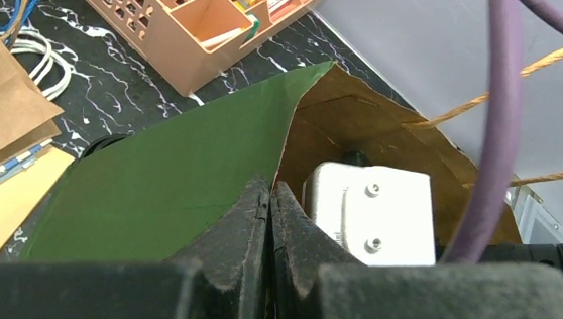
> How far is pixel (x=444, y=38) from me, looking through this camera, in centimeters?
66.2 centimeters.
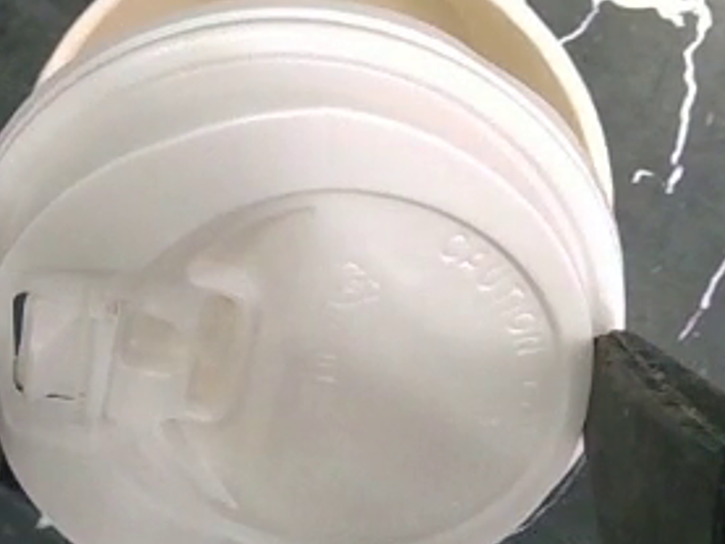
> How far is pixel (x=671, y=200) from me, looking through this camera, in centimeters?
27.7 centimeters.
